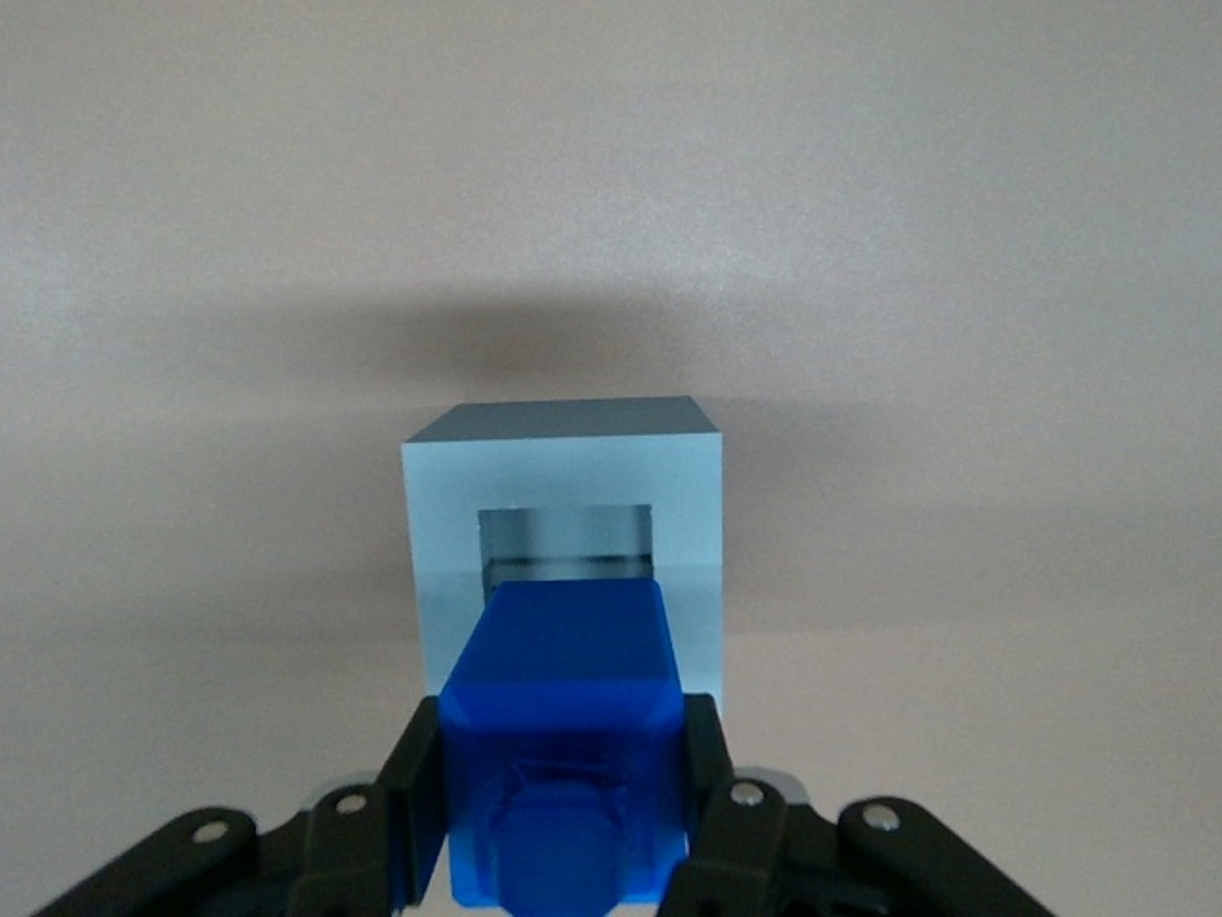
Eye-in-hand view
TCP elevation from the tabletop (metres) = 0.139
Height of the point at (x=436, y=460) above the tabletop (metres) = 0.076
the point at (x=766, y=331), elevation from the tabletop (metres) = 0.000
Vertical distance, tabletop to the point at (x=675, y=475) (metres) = 0.078
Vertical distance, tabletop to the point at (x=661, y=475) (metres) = 0.078
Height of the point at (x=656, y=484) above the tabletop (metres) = 0.077
